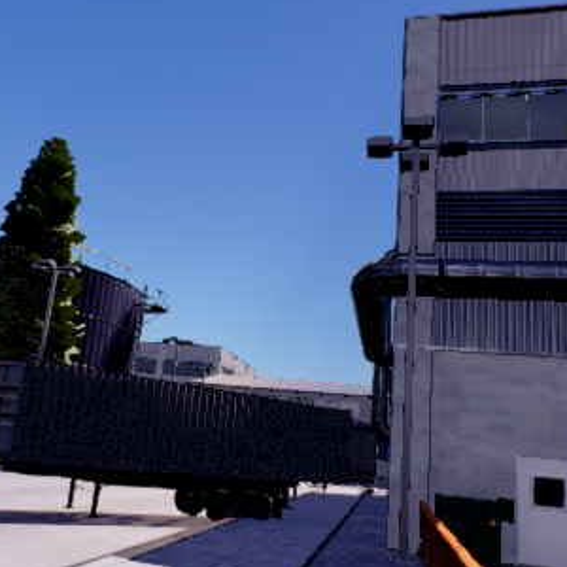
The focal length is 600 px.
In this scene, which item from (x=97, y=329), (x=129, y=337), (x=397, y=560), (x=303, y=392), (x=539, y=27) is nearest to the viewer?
(x=397, y=560)

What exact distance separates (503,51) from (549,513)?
41.3 feet

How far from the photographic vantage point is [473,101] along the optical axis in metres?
18.3

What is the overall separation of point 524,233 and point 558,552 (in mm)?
7909

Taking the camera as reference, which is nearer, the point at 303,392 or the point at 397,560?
the point at 397,560

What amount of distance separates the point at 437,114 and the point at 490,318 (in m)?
6.04

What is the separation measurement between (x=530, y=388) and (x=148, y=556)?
1039 cm

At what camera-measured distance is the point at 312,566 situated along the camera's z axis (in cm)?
1165

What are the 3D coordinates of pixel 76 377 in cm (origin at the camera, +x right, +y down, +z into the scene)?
(-523, 237, 1461)

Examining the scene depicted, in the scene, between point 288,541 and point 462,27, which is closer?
point 288,541

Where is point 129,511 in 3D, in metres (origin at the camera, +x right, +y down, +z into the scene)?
(-4.72, 6.94, 17.69)

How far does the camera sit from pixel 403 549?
43.2 feet

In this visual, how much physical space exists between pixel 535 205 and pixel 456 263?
3312 millimetres

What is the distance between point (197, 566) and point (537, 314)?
10914mm

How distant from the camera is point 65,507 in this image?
612 inches

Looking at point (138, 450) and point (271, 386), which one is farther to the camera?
point (271, 386)

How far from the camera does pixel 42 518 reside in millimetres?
14147

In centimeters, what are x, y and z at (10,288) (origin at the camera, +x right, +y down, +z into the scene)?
(-1478, 31, 3120)

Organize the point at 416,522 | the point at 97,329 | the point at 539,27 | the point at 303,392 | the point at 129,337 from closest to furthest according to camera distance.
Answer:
the point at 416,522 → the point at 539,27 → the point at 97,329 → the point at 129,337 → the point at 303,392

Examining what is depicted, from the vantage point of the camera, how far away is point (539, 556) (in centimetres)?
1466

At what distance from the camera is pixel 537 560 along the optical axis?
14.6 meters

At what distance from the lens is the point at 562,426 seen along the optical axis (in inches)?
603

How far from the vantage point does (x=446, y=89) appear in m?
18.3
